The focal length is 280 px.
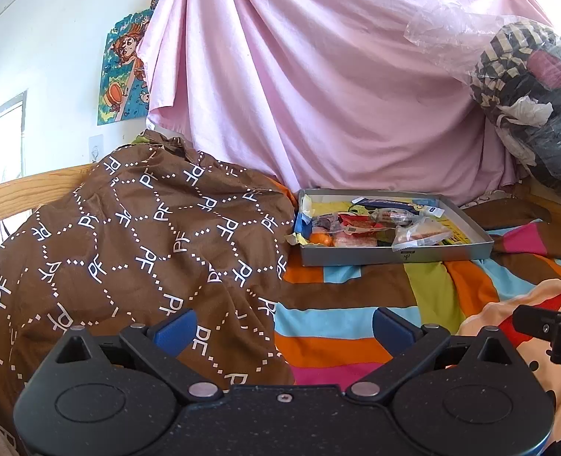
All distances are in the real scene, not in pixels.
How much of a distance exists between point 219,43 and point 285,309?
60.2cm

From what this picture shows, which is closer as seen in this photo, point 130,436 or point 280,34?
point 130,436

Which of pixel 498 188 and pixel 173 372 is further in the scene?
pixel 498 188

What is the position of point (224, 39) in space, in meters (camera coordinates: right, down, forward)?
(-0.135, -0.453, 0.539)

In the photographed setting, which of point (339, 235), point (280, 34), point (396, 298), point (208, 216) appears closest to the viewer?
point (396, 298)

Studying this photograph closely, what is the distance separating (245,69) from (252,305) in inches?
20.01

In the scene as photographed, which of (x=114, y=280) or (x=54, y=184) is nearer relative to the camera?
(x=114, y=280)

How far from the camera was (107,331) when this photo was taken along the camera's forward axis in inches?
7.88

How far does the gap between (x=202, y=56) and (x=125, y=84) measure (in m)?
0.292

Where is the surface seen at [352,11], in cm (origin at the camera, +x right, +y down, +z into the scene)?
(18.0, -56.4, 53.5)

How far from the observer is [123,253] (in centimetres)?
31.8

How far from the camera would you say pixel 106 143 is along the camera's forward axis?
0.707 m

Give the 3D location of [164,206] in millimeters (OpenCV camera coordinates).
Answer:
(-180, -35, 405)

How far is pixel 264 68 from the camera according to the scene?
575 millimetres

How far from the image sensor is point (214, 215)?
409mm

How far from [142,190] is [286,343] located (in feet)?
1.015

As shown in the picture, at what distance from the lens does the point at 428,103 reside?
585 mm

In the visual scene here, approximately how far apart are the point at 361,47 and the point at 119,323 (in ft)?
2.312

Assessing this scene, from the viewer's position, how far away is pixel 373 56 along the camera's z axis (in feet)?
1.785

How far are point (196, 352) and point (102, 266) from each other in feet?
0.523

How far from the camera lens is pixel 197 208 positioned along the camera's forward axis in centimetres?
42.4

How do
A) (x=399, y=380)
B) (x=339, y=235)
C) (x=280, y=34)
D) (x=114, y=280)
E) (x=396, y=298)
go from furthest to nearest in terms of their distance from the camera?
1. (x=280, y=34)
2. (x=339, y=235)
3. (x=396, y=298)
4. (x=114, y=280)
5. (x=399, y=380)

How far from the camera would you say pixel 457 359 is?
0.076 meters
